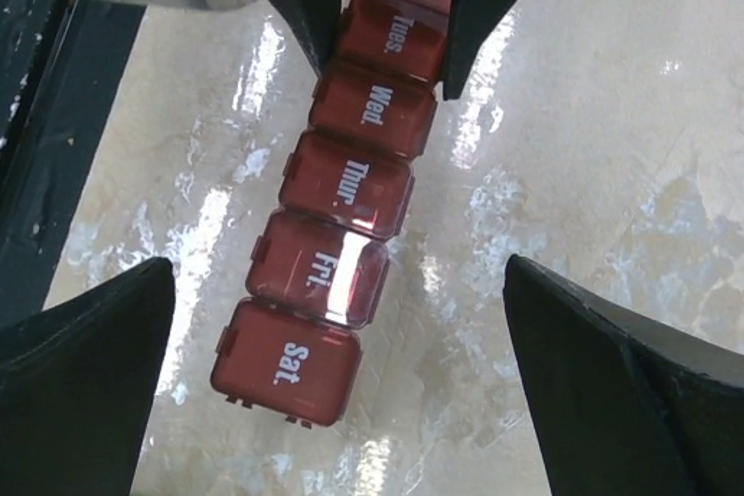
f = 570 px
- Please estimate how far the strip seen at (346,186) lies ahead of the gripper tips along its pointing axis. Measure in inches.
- roughly 1.4 inches
